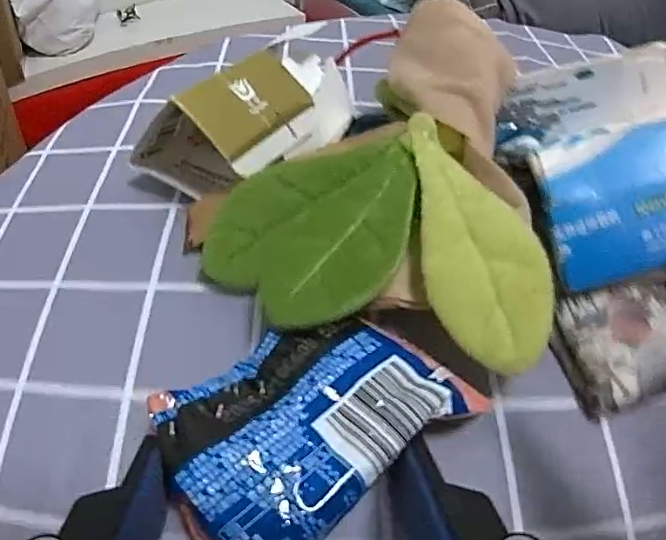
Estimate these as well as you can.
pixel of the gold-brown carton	(239, 112)
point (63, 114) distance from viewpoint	993 millimetres.
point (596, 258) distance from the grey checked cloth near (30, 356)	170 millimetres.
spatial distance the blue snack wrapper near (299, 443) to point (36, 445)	72 millimetres.
